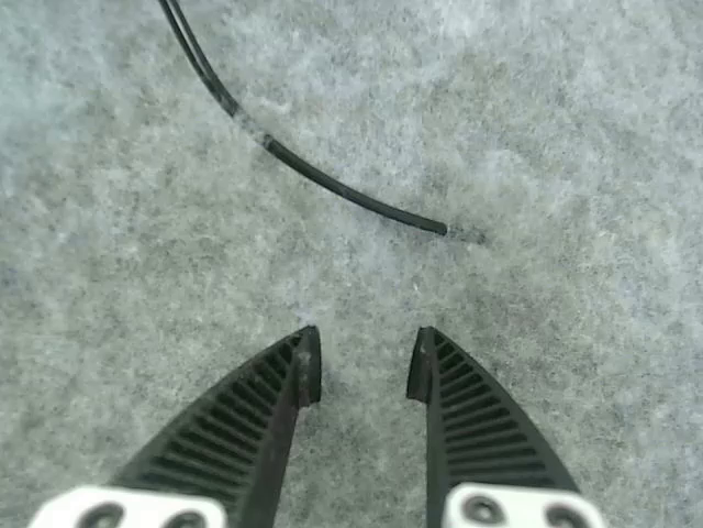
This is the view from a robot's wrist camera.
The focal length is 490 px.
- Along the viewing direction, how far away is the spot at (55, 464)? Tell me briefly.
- Looks like 10.9 centimeters.
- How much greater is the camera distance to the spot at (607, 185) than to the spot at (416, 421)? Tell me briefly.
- The gap is 2.4 centimeters.
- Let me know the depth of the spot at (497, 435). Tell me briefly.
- 9.0 centimeters, roughly.
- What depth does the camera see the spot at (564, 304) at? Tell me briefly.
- Looks like 15.2 centimeters.
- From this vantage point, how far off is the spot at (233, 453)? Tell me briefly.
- About 8.5 centimeters.
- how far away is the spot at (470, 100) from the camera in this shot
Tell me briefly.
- Its depth is about 14.6 centimeters.
